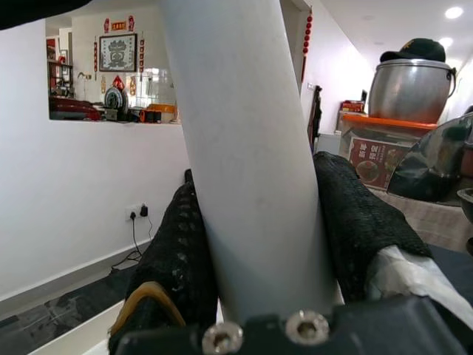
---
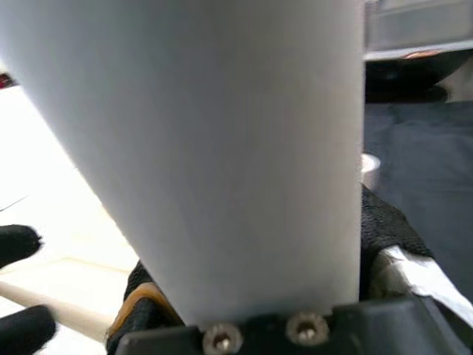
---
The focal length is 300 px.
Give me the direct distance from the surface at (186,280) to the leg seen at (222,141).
~34 mm
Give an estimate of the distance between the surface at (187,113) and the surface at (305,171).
~22 mm
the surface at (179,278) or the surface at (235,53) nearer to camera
The surface at (235,53)
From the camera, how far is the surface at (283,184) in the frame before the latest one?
~69 mm
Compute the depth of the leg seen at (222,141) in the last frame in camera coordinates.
~43 mm
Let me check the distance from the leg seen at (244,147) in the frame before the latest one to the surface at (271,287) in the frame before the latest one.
~33 mm
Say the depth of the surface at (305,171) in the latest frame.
~50 mm
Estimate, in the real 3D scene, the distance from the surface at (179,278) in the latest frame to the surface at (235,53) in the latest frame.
~46 mm
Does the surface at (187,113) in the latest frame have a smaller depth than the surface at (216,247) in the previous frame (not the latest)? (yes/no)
Yes
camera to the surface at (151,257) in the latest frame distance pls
~61 mm
